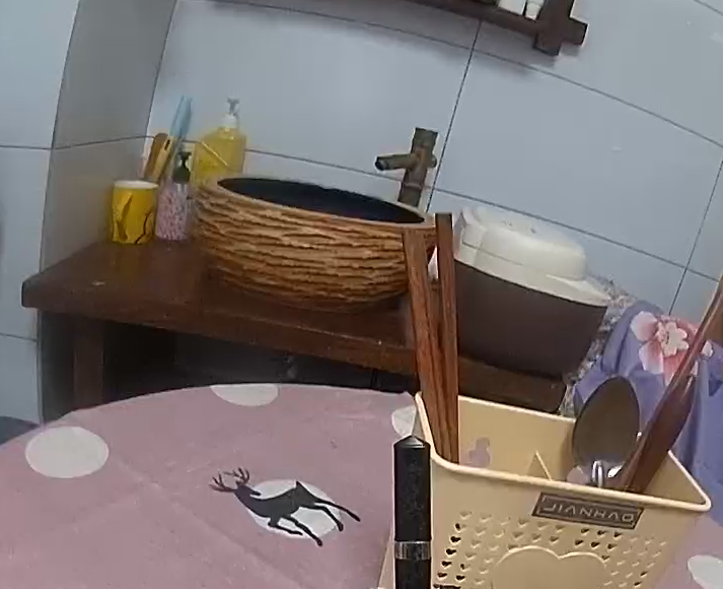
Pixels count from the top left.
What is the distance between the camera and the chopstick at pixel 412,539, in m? 0.109 m.
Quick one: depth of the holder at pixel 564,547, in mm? 252 mm.
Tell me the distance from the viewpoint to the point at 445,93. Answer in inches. 47.1 in.
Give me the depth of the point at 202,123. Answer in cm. 121.0 cm.
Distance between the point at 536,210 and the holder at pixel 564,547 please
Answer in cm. 108.1 cm.
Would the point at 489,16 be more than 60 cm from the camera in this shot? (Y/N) Y.
